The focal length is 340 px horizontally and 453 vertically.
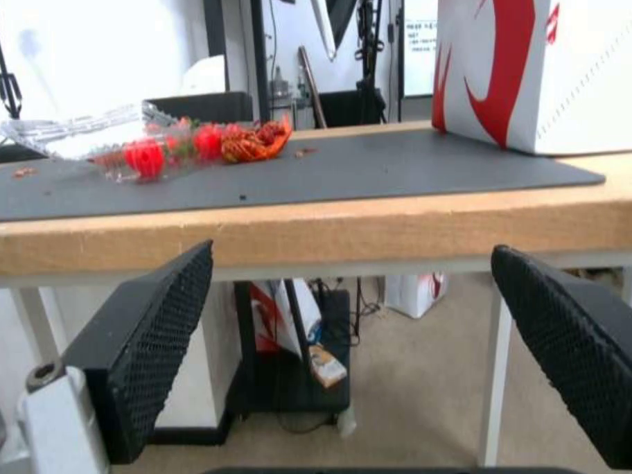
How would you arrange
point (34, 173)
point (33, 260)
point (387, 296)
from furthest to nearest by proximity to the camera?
1. point (387, 296)
2. point (34, 173)
3. point (33, 260)

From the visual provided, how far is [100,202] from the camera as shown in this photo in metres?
0.266

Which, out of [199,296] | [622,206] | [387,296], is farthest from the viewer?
[387,296]

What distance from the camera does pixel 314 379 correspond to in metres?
1.164

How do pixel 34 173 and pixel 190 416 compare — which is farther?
pixel 190 416

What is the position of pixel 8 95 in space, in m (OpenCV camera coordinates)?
(-0.678, -0.234, 0.749)

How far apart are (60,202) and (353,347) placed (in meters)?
1.266

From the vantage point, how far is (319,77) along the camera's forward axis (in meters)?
2.554

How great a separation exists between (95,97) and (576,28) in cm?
102.0

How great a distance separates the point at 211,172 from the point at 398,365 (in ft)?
3.778

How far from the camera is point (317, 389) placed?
113.0 centimetres

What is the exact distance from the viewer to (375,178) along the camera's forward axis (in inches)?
10.04

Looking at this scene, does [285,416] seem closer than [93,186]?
No

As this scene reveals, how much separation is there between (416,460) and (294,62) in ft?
7.211

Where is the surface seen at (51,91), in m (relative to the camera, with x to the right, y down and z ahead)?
(-0.707, -0.292, 0.904)

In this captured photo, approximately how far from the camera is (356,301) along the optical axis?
1662mm

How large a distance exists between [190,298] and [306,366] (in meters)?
1.106

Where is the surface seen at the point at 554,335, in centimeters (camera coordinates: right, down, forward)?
(6.2, 1.9, 8.5)

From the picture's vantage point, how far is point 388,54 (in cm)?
223.0

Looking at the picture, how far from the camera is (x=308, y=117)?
7.746ft

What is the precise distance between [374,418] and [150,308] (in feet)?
3.781

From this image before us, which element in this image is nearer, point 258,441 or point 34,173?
point 34,173

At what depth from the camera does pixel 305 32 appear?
2.482 metres
